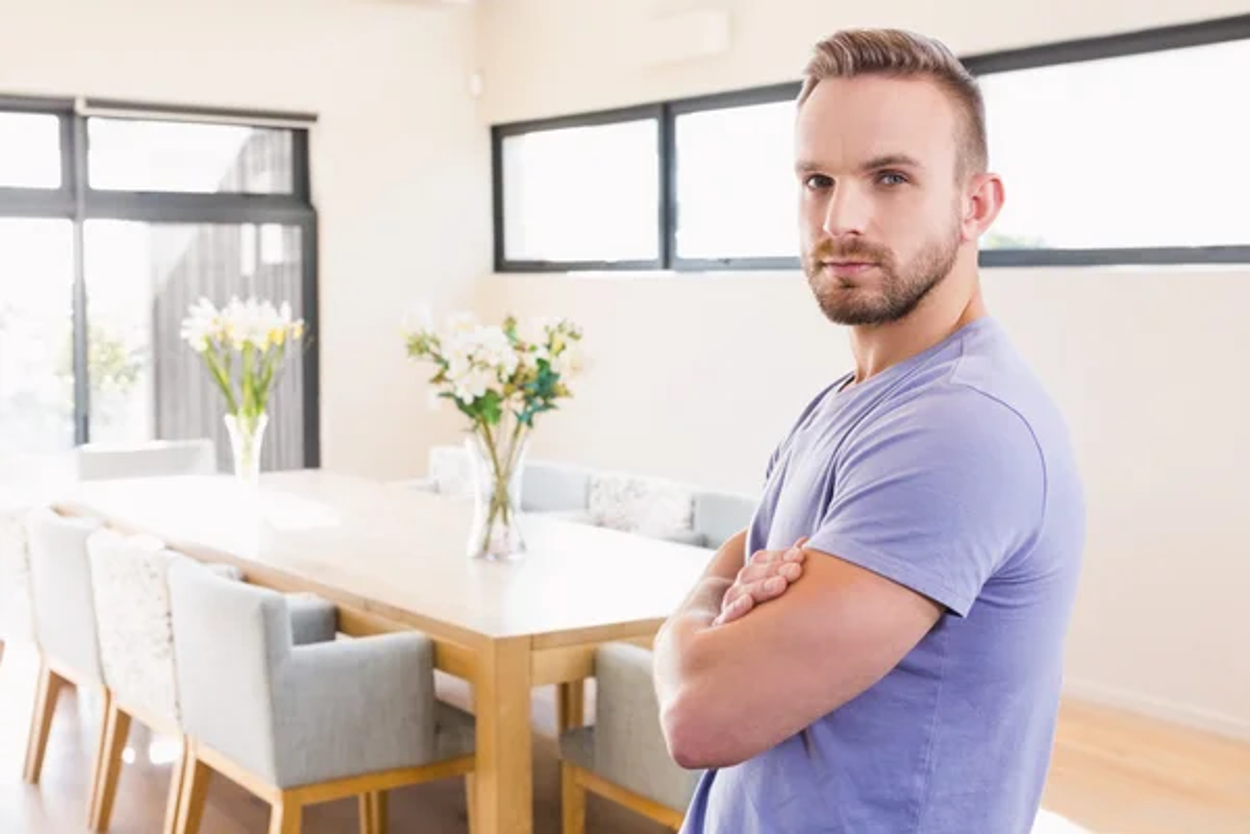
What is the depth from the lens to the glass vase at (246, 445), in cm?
518.0
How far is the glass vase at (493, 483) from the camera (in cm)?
396.1
